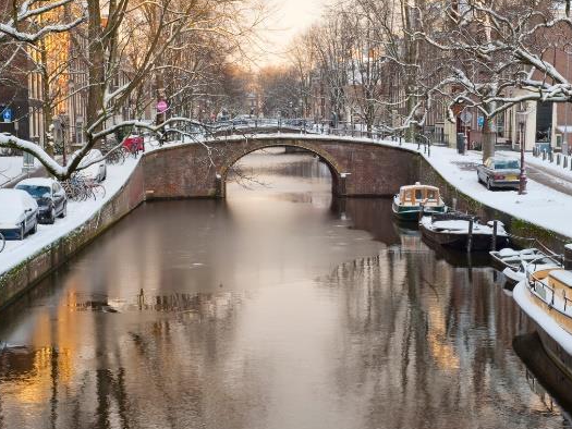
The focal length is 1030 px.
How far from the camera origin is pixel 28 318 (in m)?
26.7

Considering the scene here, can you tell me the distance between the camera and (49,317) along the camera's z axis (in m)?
26.8

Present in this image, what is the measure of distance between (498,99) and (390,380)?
16.5 m

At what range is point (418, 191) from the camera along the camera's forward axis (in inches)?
1892

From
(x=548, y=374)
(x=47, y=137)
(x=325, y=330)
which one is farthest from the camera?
(x=47, y=137)

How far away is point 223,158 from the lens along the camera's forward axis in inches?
2367

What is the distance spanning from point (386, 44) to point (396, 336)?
30.0 m

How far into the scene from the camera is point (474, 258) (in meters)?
36.9

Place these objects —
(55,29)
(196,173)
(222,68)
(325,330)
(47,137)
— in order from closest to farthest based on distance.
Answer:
1. (55,29)
2. (325,330)
3. (47,137)
4. (196,173)
5. (222,68)

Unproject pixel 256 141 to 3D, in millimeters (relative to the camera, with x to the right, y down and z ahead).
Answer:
(-1723, -4311, 60114)

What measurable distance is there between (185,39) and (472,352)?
37431 millimetres

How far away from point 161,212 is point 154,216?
155cm

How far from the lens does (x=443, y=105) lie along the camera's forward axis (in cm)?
7008

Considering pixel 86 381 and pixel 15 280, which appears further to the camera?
pixel 15 280

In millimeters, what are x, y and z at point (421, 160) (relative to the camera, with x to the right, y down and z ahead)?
(7641, -3050, 57781)

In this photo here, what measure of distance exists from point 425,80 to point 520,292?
3602cm

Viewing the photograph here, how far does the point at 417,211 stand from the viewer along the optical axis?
4704 cm

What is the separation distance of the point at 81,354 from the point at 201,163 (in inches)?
1458

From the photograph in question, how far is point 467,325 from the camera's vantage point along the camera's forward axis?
25967 millimetres

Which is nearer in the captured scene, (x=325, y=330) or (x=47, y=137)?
(x=325, y=330)

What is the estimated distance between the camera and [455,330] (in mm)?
25354

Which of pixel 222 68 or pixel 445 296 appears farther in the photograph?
pixel 222 68

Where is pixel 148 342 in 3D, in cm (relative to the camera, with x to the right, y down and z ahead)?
(-319, 297, 2395)
